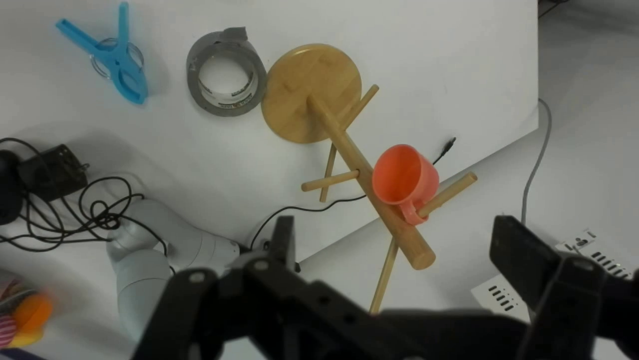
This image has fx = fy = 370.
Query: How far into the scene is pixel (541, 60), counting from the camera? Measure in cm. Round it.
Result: 106 centimetres
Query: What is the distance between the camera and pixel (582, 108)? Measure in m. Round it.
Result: 0.85 metres
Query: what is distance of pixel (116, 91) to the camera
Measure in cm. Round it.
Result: 49 centimetres
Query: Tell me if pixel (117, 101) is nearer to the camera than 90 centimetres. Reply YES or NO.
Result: YES
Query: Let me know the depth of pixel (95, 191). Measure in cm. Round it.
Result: 55 centimetres
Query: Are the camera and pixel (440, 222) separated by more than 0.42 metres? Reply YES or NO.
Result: YES
